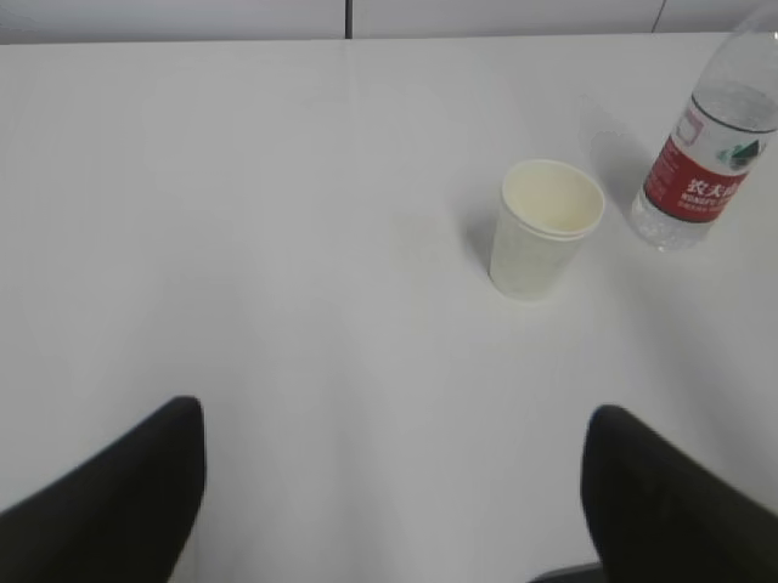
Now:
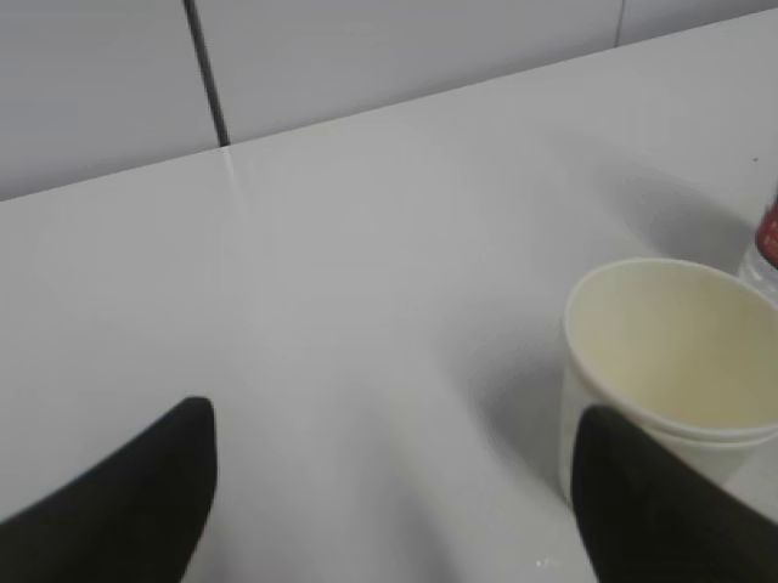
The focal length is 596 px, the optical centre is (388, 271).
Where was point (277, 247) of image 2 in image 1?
[370, 117]
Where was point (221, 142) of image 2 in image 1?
[346, 35]
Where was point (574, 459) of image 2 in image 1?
on the gripper
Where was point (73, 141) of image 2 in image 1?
[252, 12]
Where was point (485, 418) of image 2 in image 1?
[460, 232]
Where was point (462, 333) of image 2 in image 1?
[463, 191]
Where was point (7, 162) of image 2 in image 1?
[209, 16]
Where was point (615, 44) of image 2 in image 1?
[652, 30]
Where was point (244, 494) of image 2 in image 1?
[332, 232]
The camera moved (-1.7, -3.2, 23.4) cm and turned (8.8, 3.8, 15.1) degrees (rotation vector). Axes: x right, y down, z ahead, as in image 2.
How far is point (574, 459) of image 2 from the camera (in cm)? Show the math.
Match in image 1: it moves with the camera, so can't triangulate
Depth by eye ≈ 12.0 cm
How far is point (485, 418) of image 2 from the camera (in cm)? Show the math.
Match in image 1: (460, 232)
Lens distortion: small
Corrected for the turn = (460, 232) rotated by (-8.8, -3.8, -15.1) degrees = (420, 310)
Shift in y = 310 − 418 = -108 px
Pixels from centre = 310 − 271 = 39 px
Depth = (focal length × move down − pixels from centre × move ahead) ÷ shift = (596 × (-3.2) − 39 × 23.4) ÷ (-108) = (-1907.2 − 912.6) ÷ (-108) = -2819.8 ÷ (-108) = 26.1 cm
